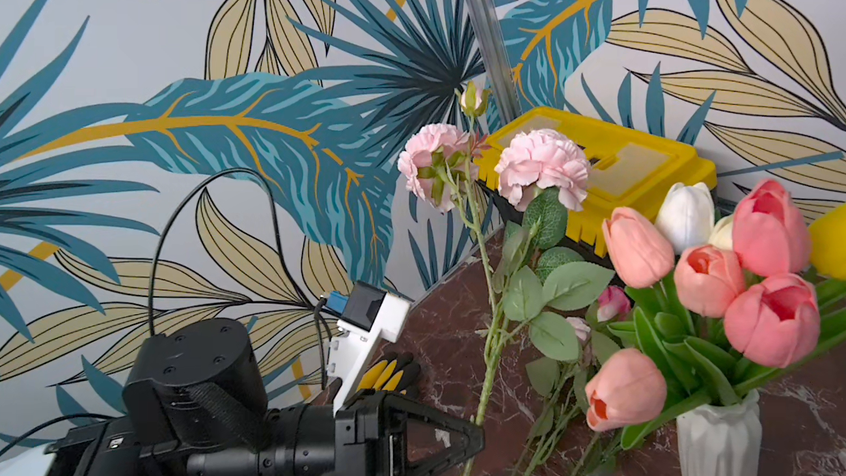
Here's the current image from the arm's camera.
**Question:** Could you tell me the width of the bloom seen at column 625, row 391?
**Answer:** 3.9 centimeters

